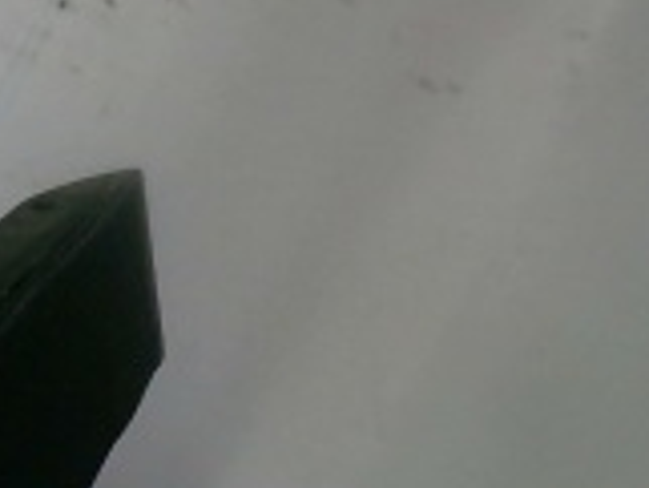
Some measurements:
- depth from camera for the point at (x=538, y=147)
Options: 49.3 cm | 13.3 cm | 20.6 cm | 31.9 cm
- 31.9 cm
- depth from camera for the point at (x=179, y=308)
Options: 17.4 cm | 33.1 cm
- 33.1 cm
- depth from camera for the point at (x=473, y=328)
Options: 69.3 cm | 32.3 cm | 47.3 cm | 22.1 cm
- 32.3 cm
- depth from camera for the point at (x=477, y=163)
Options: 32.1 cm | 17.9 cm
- 32.1 cm
